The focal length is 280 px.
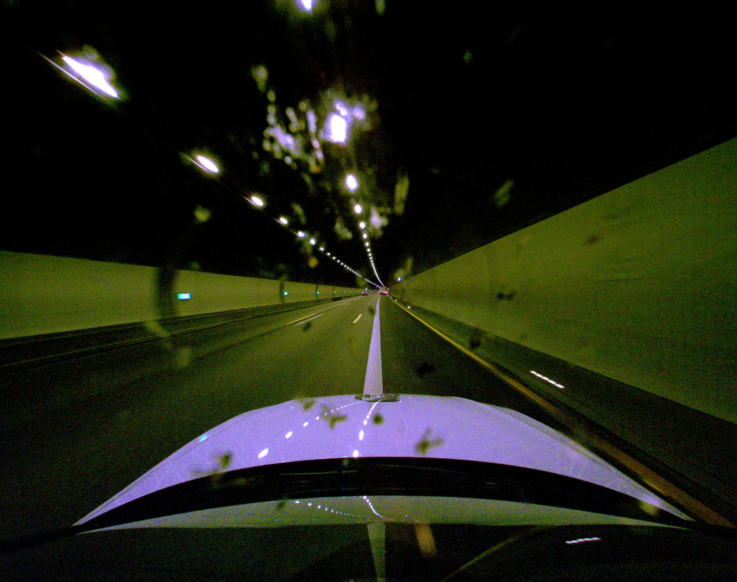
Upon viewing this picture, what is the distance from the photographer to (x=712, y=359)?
10.3 feet

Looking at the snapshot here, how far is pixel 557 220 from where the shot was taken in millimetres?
5772

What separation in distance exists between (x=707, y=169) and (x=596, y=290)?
7.41ft

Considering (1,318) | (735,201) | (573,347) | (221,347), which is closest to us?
(735,201)

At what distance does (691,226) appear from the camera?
3410mm

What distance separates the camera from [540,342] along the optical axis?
6299mm

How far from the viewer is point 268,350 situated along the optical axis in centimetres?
717

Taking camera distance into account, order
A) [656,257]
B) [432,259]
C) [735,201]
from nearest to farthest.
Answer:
[735,201]
[656,257]
[432,259]

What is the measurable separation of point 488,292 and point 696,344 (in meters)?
6.51

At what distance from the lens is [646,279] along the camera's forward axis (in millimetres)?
4035

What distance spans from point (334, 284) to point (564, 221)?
70794 mm

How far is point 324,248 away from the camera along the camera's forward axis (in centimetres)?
3858

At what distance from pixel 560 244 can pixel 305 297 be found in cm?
4437

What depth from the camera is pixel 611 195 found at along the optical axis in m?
4.42

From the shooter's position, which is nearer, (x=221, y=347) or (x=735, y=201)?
(x=735, y=201)

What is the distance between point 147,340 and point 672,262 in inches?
489

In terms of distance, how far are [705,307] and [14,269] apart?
17822mm

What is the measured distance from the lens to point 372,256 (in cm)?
4546

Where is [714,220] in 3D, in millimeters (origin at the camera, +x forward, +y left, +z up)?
(3193, -3951, 792)

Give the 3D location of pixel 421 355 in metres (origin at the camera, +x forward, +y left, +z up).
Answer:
(6.51, -1.13, -1.55)

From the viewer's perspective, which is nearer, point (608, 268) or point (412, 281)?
point (608, 268)

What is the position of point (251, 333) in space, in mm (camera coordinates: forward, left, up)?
(10151, 4511, -1599)

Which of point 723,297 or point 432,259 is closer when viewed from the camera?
point 723,297
